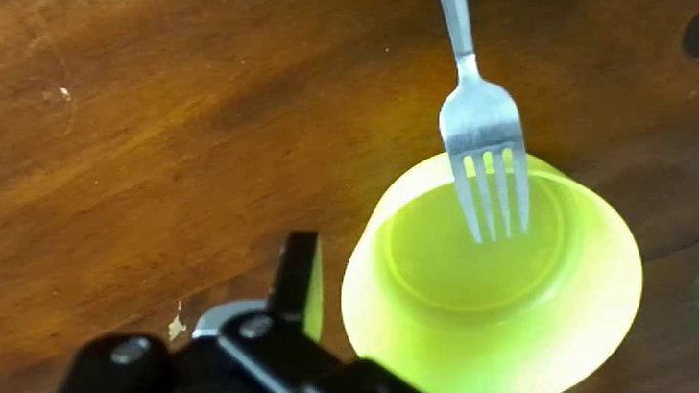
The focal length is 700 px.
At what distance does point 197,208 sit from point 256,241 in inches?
1.21

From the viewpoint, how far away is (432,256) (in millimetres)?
325

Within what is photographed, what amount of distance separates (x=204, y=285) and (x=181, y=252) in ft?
0.068

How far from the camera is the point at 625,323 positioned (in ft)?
0.905

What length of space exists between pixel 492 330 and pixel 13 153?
217 mm

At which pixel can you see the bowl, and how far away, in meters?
(475, 361), 0.298 meters

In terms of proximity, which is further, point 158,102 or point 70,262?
point 70,262

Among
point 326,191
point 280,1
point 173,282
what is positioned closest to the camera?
point 280,1

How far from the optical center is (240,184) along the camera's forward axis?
12.16 inches

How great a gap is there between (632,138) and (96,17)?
0.224m

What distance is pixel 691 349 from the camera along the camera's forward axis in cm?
35.4

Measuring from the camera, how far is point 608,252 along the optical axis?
287 mm

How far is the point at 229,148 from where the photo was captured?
300mm

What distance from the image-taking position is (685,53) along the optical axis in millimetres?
278

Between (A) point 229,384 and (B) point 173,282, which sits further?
(B) point 173,282

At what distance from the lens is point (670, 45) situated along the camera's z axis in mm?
276

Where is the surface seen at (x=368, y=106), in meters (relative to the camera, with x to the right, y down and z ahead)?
(0.008, -0.038, 0.291)

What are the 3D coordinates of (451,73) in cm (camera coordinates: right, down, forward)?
(4.2, -5.0, 28.4)
